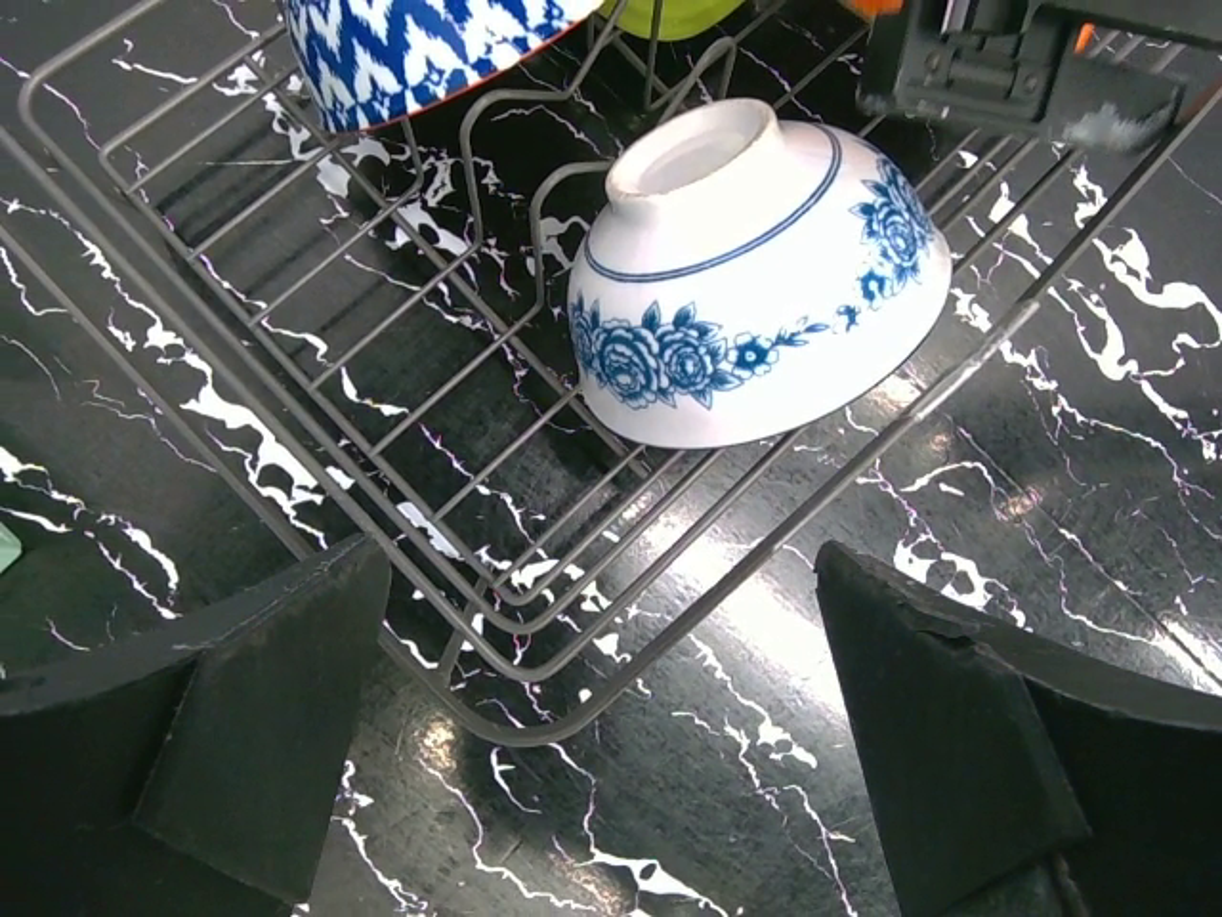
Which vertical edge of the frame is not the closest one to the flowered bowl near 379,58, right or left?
Right.
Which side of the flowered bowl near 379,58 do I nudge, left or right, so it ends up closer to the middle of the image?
Left.
